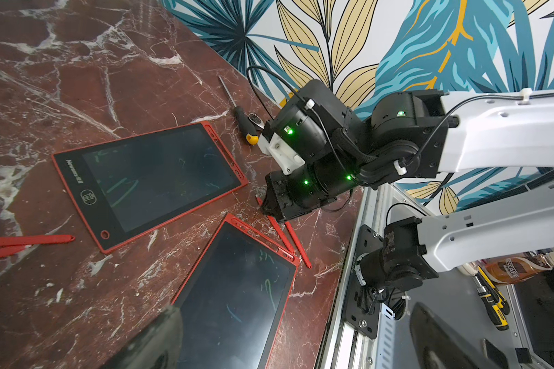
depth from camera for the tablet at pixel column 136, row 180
roughly 331 mm

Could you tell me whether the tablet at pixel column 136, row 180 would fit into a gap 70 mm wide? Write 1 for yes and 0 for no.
0

